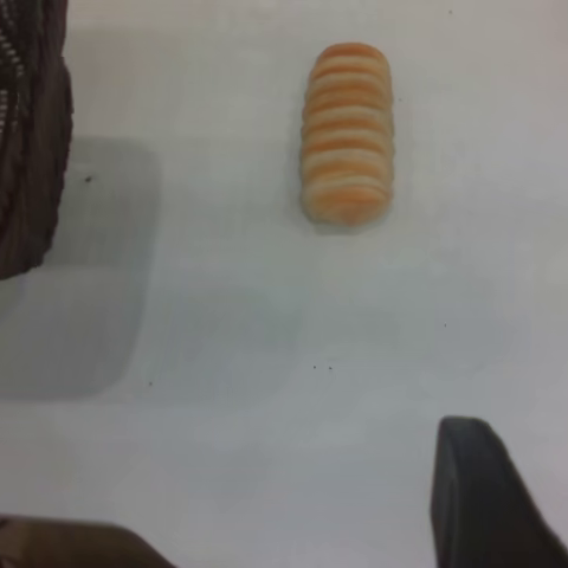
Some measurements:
Question: Give me the width of the bread, please. I need it in millimeters. Leave out the unit.
Answer: 61

Question: Camera-to-bread range (millimeters)? Leave out the unit.
Answer: 471

Question: Figure out the length of the bread. I need it in millimeters. Leave out the unit.
Answer: 128

